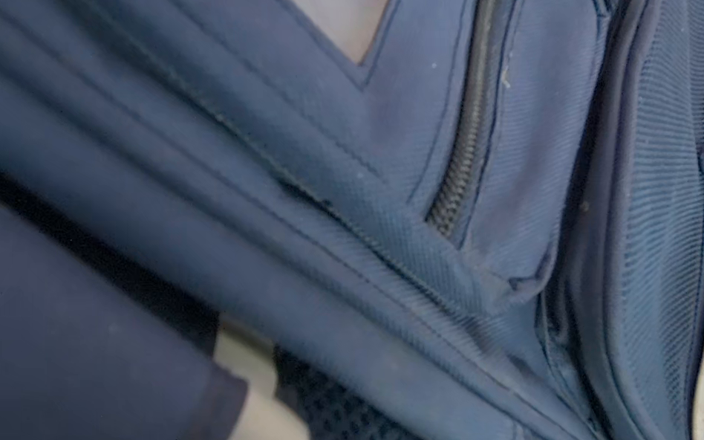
Am I right that the surface at column 172, row 76 is closer to the camera than the surface at column 681, row 26, or not? yes
How far does the camera sit from the surface at column 428, row 143? 0.113 metres
Compute the depth of the surface at column 163, row 101 in camera coordinates. 0.075 metres
Can you tell me whether the surface at column 451, row 130 or the surface at column 702, row 59 is closer to the camera? the surface at column 451, row 130
